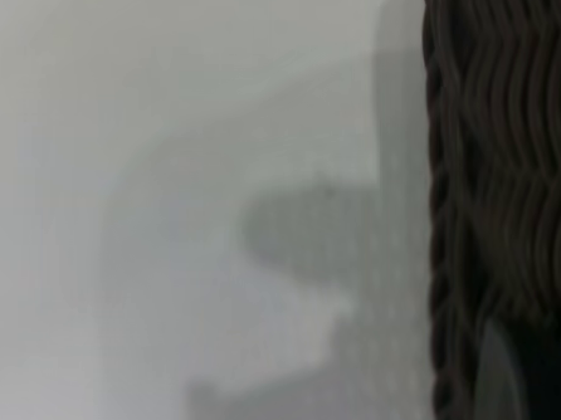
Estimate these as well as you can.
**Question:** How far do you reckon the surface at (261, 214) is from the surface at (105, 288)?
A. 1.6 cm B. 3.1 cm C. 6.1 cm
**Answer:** C. 6.1 cm

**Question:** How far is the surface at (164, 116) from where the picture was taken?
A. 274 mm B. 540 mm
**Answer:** A. 274 mm

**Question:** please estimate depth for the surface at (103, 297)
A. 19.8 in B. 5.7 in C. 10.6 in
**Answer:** C. 10.6 in

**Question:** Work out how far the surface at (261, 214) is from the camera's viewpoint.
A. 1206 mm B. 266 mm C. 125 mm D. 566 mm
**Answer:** B. 266 mm

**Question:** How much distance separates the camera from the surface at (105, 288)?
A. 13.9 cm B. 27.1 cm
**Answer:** B. 27.1 cm

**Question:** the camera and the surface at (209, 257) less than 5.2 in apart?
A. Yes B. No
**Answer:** B. No

